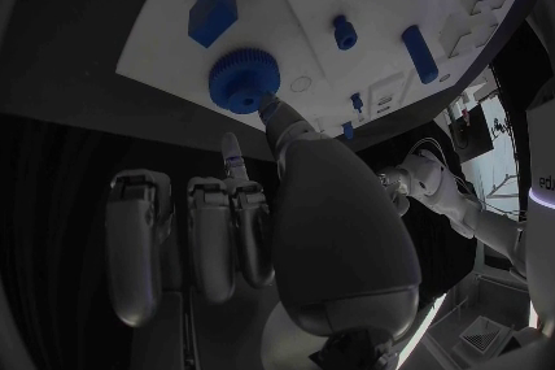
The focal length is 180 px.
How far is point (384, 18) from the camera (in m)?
0.09
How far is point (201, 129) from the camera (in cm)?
20.4
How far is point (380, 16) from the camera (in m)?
0.09
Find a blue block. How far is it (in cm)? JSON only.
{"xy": [213, 8], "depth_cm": 5.7}
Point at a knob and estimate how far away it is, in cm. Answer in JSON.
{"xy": [244, 79], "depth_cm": 12.0}
